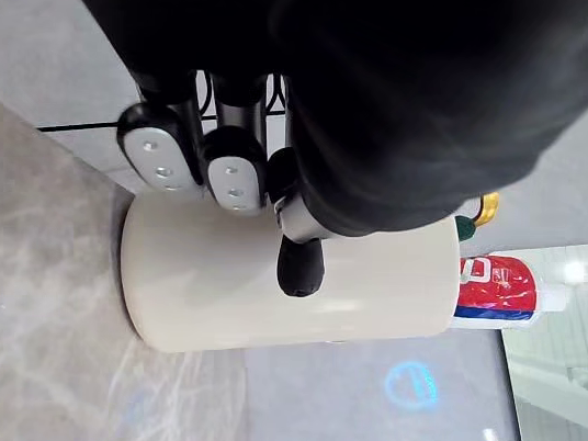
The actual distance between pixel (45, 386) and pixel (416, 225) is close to 109 millimetres.
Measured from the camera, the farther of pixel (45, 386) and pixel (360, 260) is pixel (360, 260).
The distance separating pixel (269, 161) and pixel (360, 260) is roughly 52 millimetres.
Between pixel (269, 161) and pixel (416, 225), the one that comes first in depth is pixel (416, 225).
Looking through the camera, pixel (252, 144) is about 103 millimetres away.
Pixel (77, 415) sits 103 millimetres from the camera.
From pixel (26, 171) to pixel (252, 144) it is 64 millimetres.
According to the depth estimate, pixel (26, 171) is 94 millimetres from the camera.
